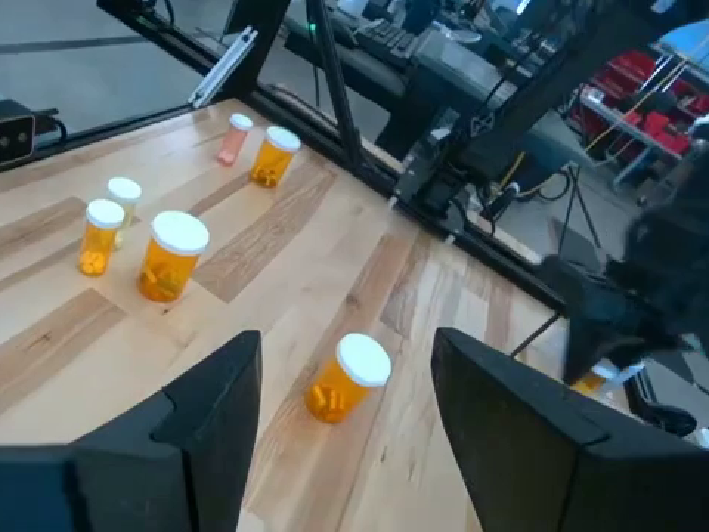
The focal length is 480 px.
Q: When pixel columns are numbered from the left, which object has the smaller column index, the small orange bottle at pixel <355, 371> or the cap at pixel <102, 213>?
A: the cap
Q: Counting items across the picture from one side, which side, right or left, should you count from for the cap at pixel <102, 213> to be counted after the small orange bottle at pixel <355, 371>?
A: right
